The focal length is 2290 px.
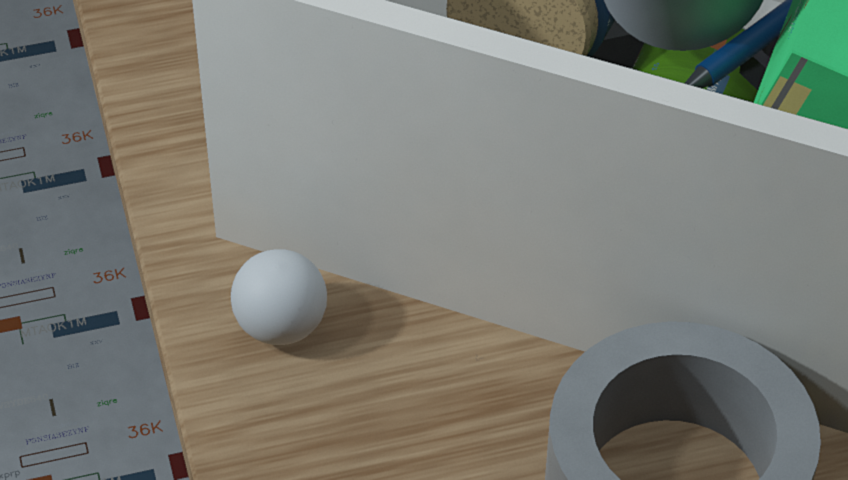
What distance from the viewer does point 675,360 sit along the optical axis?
38.29 inches

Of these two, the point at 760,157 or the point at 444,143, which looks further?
the point at 444,143

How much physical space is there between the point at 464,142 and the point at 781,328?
0.510ft

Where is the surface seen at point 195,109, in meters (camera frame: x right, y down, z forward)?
(-0.112, -0.064, 1.125)

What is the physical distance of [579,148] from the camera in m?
0.93

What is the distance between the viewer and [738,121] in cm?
88.9

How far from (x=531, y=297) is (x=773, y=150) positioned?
0.540 feet

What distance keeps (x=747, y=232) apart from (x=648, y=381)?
0.09m

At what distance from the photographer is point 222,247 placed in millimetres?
1068

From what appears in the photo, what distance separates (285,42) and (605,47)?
22.4 cm

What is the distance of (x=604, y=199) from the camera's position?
949mm

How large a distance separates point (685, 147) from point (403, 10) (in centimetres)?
12.7

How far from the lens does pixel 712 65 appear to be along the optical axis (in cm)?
100.2

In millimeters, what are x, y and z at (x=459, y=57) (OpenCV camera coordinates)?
(14, -73, 919)

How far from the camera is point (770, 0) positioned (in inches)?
46.14

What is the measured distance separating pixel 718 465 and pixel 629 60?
0.24 metres

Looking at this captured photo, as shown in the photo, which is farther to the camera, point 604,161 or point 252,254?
point 252,254

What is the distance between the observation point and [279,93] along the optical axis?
0.98 meters

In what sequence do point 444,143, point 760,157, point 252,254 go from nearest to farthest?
point 760,157 → point 444,143 → point 252,254

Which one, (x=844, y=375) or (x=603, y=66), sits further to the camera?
(x=844, y=375)

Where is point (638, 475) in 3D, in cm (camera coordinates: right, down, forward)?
(9.2, 10.1, 98.7)

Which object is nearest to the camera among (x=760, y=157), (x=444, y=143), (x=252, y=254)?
(x=760, y=157)

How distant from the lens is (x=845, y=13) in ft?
3.08
